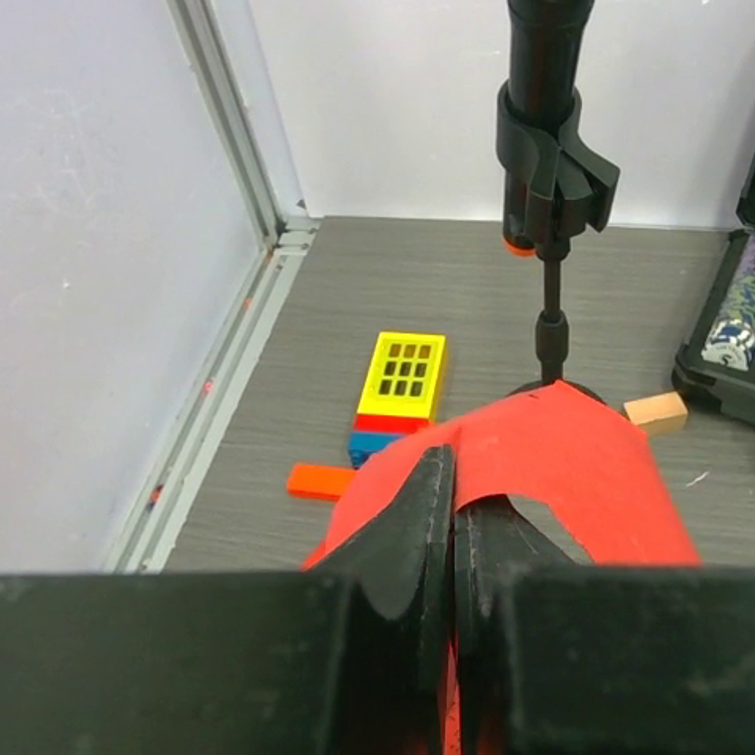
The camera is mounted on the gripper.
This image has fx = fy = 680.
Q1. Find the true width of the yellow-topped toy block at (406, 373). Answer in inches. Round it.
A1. 3 in

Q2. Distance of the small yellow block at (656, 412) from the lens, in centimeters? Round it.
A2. 58 cm

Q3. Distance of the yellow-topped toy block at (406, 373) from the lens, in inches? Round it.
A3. 24 in

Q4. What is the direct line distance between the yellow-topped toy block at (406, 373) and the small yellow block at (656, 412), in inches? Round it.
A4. 9 in

